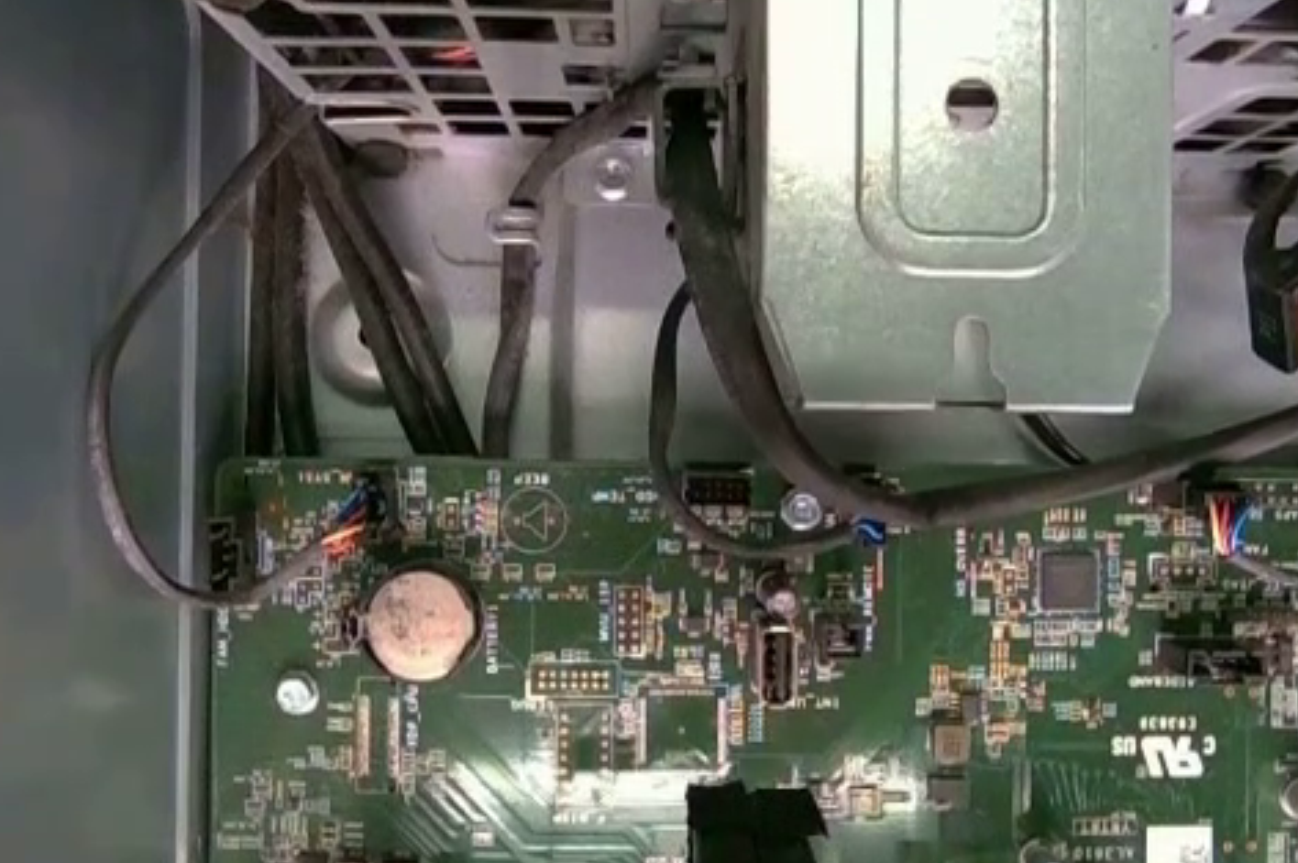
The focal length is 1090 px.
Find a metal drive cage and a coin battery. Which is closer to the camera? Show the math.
Metal drive cage: at (963, 61), depth ≈ 12.6 cm
Coin battery: at (416, 619), depth ≈ 19.8 cm
Depths: 12.6 < 19.8
Closer: metal drive cage
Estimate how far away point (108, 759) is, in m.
0.172
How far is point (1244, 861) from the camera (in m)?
0.209
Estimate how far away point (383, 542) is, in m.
0.203
